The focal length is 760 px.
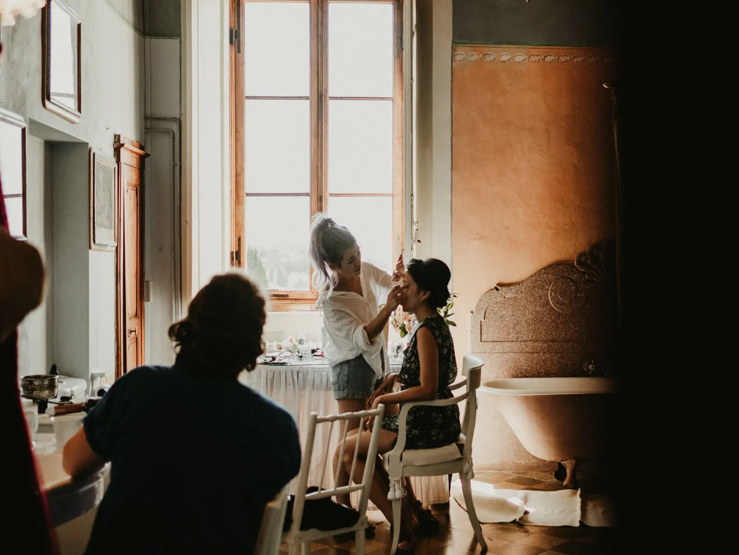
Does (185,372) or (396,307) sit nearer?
(185,372)

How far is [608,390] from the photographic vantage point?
1.27ft

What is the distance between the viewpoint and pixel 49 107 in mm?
3762

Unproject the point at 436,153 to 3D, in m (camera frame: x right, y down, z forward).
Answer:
(0.48, -0.88, 5.41)

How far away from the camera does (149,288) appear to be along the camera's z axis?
5449 mm

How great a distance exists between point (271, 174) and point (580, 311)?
265 centimetres

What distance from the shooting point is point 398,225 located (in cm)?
608

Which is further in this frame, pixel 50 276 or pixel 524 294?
pixel 524 294

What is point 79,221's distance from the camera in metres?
4.22

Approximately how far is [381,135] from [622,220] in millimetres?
5809

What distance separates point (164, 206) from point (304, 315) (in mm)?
1348

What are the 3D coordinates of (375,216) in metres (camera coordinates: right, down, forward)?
(0.05, -0.49, 6.10)

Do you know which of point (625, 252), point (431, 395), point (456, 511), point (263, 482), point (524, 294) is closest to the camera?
point (625, 252)

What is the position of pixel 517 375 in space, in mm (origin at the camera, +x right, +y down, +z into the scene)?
(1069, 708, 5423)

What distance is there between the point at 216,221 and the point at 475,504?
2.86 m

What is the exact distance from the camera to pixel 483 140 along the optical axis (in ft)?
17.9

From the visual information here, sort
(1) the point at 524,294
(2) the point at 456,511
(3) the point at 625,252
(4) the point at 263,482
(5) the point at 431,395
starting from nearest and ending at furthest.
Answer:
(3) the point at 625,252 < (4) the point at 263,482 < (5) the point at 431,395 < (2) the point at 456,511 < (1) the point at 524,294

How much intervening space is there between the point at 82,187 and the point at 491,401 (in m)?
3.02

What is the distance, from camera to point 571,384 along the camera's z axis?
17.2 ft

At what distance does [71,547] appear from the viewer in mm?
2172

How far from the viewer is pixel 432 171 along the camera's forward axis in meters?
5.42

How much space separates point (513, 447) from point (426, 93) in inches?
102
